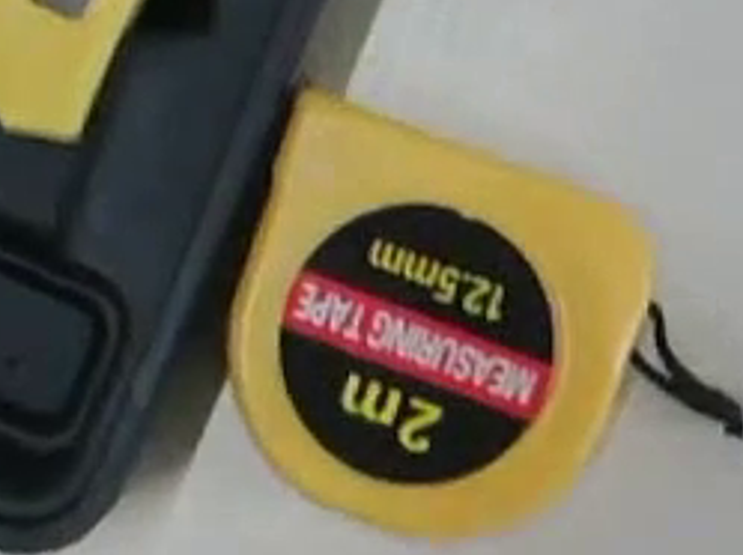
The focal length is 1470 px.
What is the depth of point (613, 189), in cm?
22.9
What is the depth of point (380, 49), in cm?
22.8
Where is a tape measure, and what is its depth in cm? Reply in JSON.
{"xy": [443, 302], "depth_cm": 21.2}
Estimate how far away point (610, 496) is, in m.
0.234
